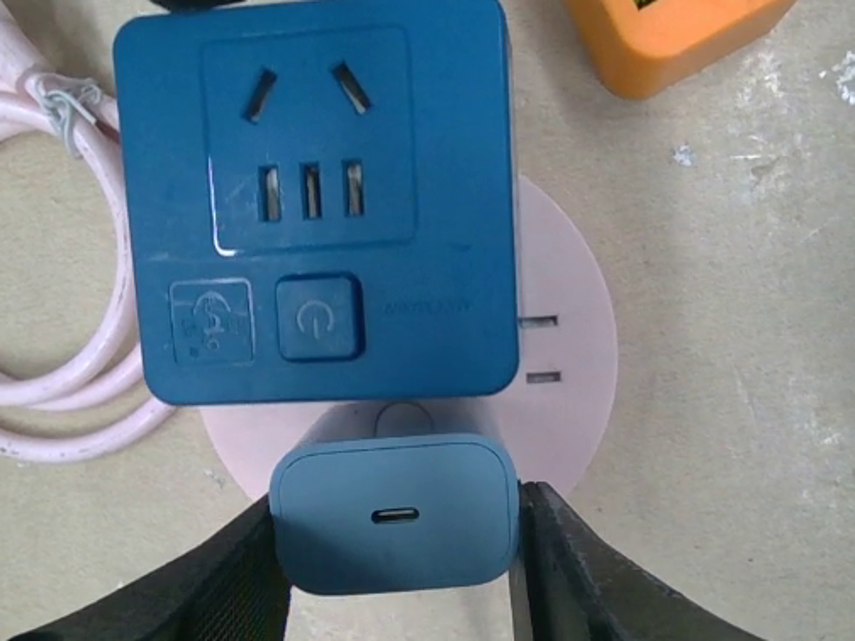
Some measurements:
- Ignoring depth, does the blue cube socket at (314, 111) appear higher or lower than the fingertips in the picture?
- Higher.
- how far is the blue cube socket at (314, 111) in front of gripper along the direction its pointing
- Approx. 0.7in.
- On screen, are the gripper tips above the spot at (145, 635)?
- Yes.
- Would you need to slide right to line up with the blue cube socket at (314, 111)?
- No.
